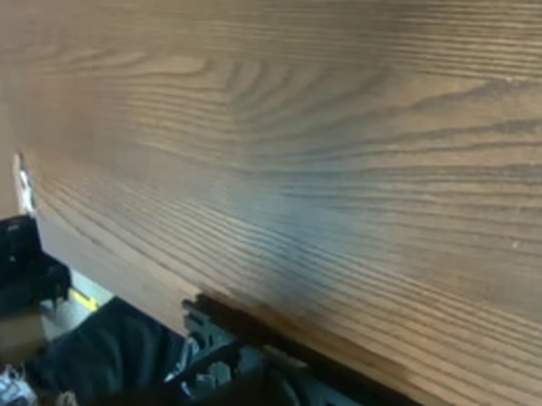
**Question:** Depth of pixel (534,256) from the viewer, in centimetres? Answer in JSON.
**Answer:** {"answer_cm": 31.9}

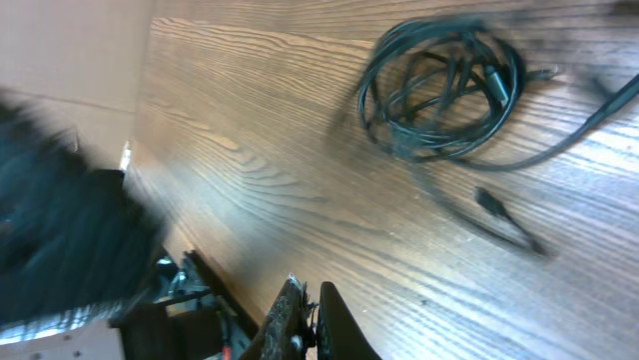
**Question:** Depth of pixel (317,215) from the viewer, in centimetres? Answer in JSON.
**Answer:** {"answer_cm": 36.3}

